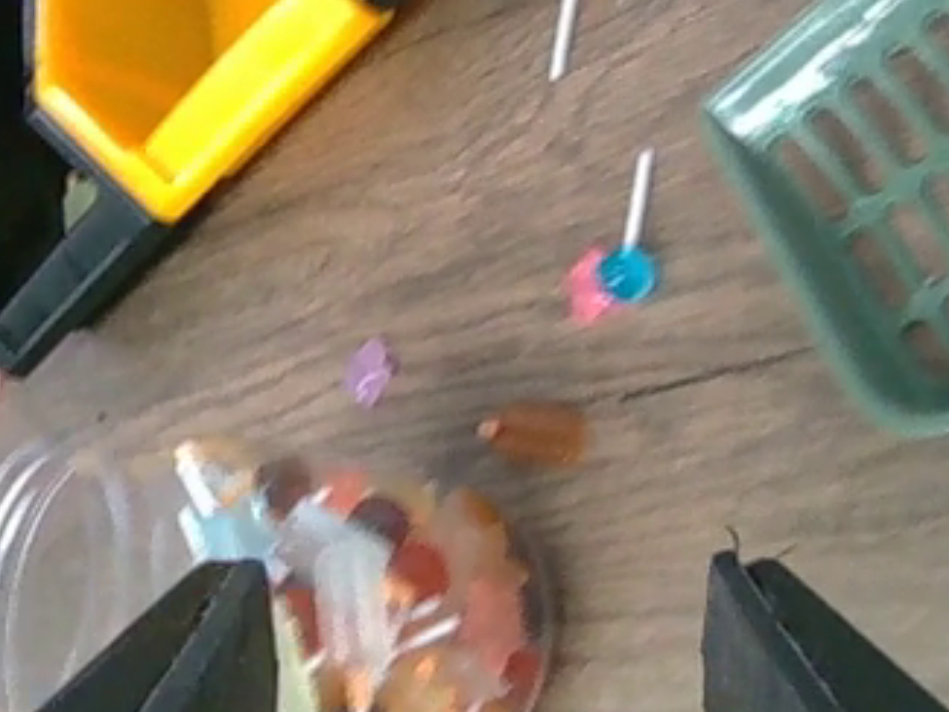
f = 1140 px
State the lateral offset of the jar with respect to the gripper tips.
16mm to the left or so.

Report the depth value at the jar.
252mm, roughly.

